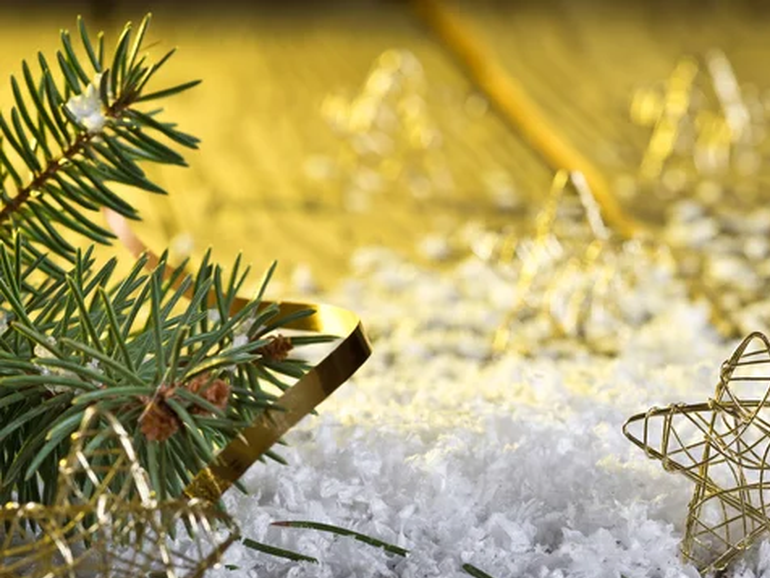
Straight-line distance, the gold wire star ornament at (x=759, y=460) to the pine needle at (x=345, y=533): seven centimetres.
